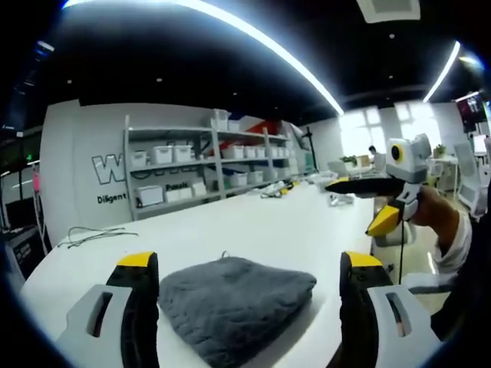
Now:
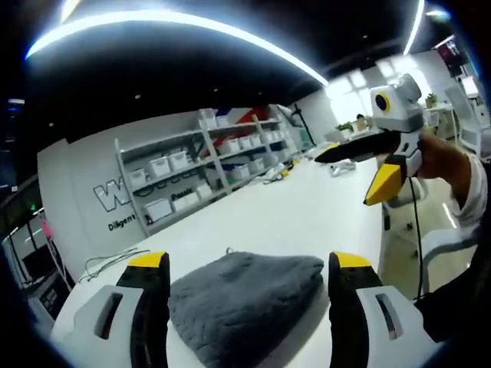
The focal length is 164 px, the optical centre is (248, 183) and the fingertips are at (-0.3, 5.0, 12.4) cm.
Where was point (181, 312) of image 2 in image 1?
[180, 304]
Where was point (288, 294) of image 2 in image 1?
[287, 302]
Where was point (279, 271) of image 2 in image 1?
[278, 281]
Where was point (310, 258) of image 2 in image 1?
[305, 274]
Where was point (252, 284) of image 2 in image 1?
[253, 288]
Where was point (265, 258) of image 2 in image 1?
[263, 267]
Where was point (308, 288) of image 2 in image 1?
[302, 299]
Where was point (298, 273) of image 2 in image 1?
[295, 285]
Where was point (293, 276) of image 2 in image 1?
[291, 287]
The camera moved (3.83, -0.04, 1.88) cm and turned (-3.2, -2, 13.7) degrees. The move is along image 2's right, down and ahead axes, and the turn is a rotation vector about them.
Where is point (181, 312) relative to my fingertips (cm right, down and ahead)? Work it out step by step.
Match in image 1: (180, 304)
Lens distortion: too large to triangulate
Depth by eye ≈ 13.8 cm
Right of the camera ≈ -8.0 cm
Down from the camera ≈ 15.4 cm
Offset = (right, down, depth) - fingertips = (-8.0, 15.4, 13.8) - (-0.3, 5.0, 12.4) = (-7.7, 10.4, 1.4) cm
Between the fingers? no
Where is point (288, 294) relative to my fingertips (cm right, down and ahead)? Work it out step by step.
Match in image 1: (287, 302)
Lens distortion: too large to triangulate
Depth by eye ≈ 13.0 cm
Right of the camera ≈ 3.9 cm
Down from the camera ≈ 10.9 cm
Offset = (right, down, depth) - fingertips = (3.9, 10.9, 13.0) - (-0.3, 5.0, 12.4) = (4.2, 5.9, 0.6) cm
Between the fingers? no
